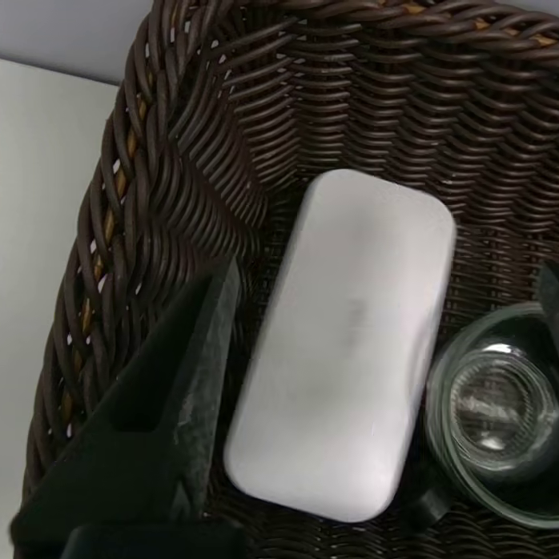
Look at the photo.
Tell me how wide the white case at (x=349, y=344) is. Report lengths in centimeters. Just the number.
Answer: 6.6
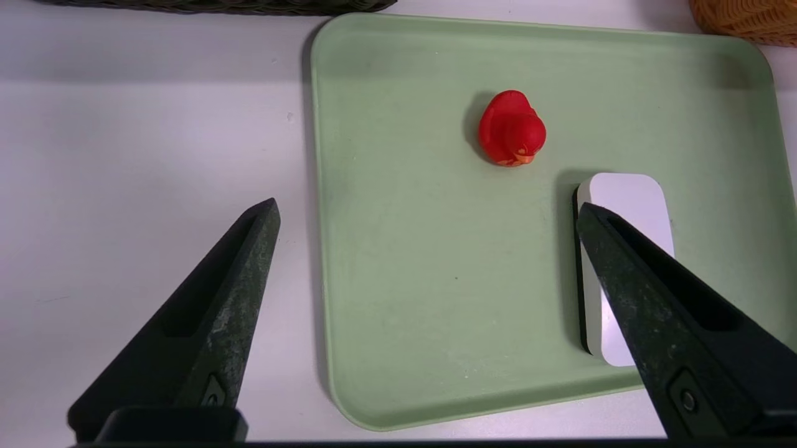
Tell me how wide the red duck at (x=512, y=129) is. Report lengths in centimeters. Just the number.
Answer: 4.1
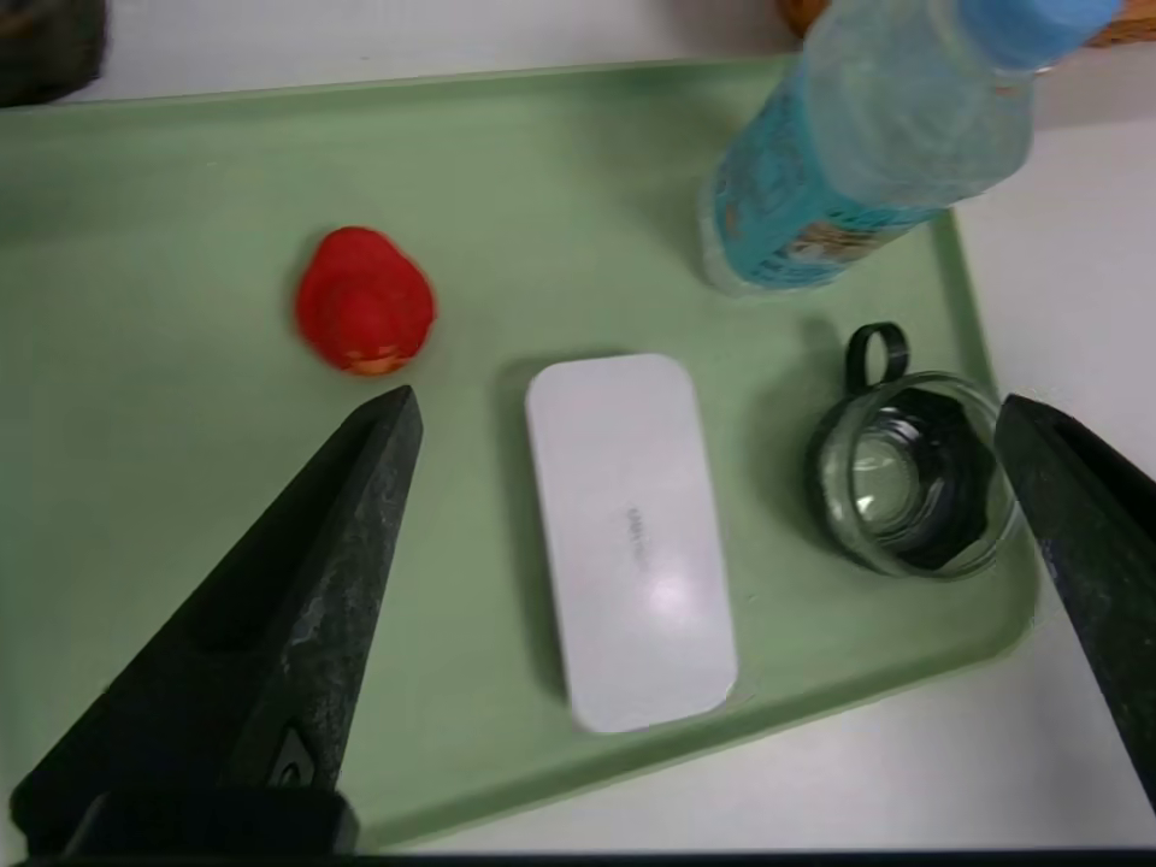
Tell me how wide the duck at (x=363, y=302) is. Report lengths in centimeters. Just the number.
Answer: 4.8
